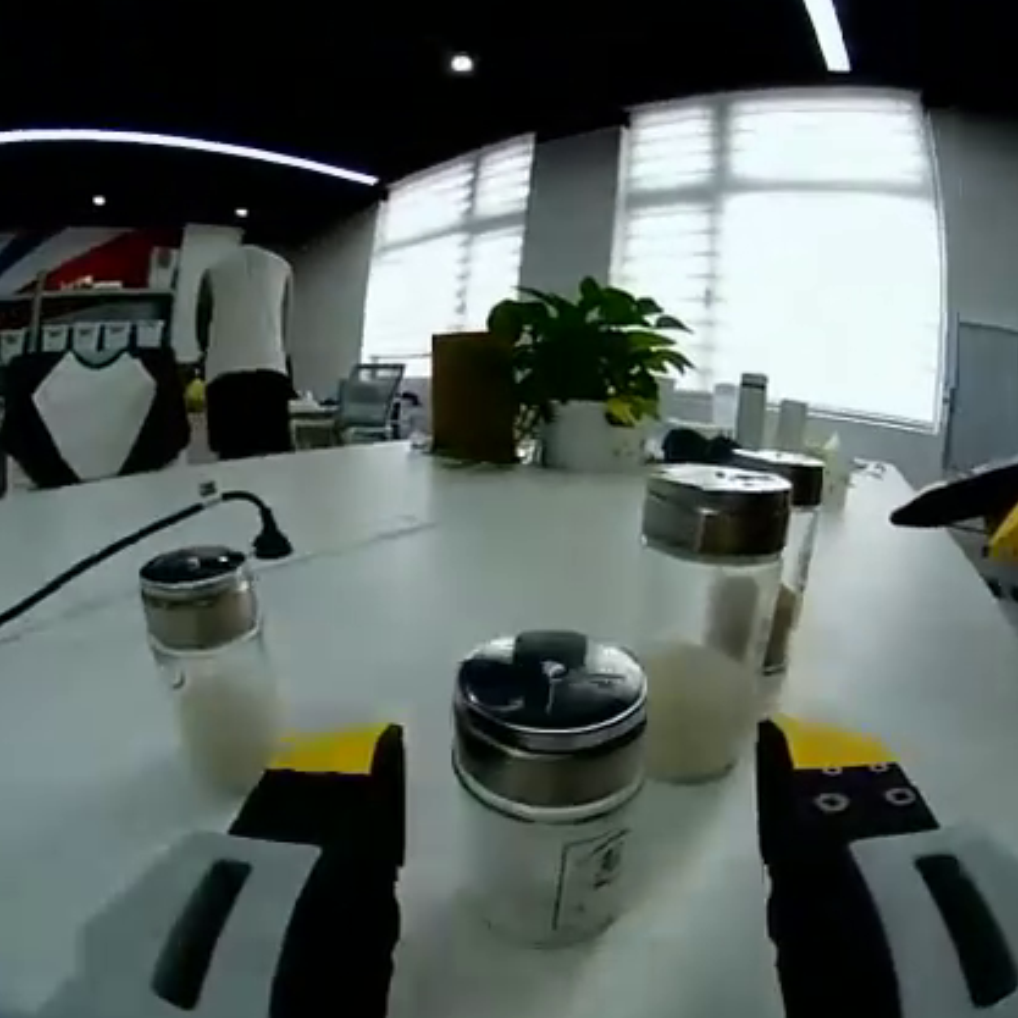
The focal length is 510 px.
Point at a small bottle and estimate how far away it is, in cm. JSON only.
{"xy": [196, 592], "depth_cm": 12.3}
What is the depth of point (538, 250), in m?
2.751
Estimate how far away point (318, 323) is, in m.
4.045
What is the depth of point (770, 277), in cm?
216.4
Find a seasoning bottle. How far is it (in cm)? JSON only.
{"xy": [550, 704], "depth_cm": 9.6}
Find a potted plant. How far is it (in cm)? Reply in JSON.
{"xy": [594, 355], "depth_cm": 88.5}
